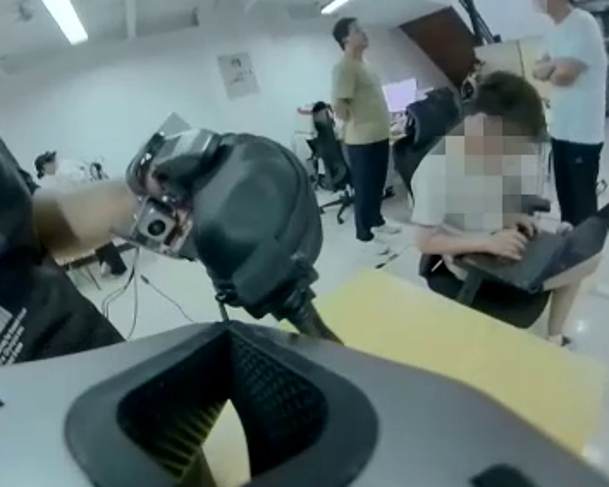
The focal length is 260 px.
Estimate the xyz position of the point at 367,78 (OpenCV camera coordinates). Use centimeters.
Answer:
(52.2, -117.8, 172.4)

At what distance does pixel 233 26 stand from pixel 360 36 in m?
2.28

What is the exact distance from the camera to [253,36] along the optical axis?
291.3cm

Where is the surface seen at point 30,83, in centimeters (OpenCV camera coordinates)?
(-321.5, -187.2, 159.8)

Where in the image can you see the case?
(250, 217)

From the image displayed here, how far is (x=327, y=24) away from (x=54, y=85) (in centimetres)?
425.2

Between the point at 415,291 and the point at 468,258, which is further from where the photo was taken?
the point at 468,258

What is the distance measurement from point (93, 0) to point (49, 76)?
1210mm

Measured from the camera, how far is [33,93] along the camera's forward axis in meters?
1.67

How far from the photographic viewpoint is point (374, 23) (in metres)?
4.12

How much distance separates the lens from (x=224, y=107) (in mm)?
3026

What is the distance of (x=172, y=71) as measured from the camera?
8.349 ft

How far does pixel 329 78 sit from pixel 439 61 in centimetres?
355.8

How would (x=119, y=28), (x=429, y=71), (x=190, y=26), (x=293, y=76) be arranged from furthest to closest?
(x=429, y=71)
(x=293, y=76)
(x=190, y=26)
(x=119, y=28)

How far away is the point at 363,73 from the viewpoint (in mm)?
1701

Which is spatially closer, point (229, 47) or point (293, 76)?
point (229, 47)

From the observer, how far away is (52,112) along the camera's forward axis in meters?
1.90

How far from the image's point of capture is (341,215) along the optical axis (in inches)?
114.50
